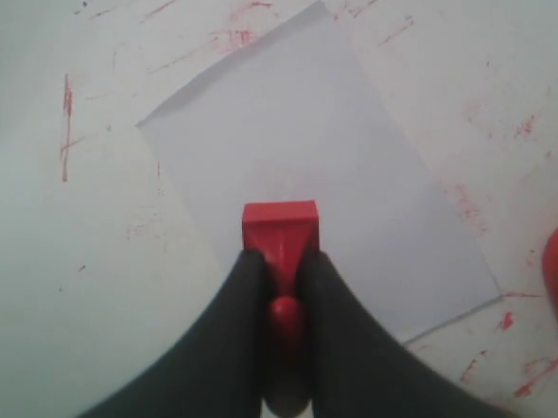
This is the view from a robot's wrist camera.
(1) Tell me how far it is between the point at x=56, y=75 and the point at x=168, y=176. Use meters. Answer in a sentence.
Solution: From the point at x=56, y=75 to the point at x=168, y=176 it is 0.071 m.
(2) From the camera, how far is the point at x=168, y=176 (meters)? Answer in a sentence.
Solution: The distance between the lens and the point at x=168, y=176 is 0.216 m.
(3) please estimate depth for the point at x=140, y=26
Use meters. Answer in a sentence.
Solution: The distance between the lens and the point at x=140, y=26 is 0.208 m.
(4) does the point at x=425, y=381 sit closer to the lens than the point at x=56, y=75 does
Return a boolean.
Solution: true
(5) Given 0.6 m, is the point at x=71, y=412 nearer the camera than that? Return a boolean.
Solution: true
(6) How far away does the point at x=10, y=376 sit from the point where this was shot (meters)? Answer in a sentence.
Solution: The z-distance from the camera to the point at x=10, y=376 is 0.246 m.
